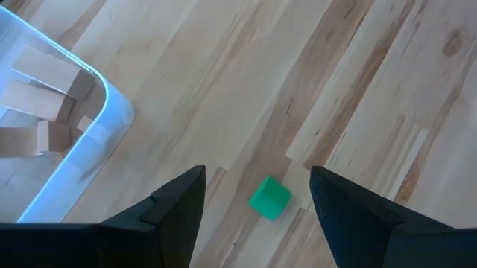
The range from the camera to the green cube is 25 cm.
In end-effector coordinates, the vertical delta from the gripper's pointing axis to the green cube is 9 cm down.
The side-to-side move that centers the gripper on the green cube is 2 cm right.
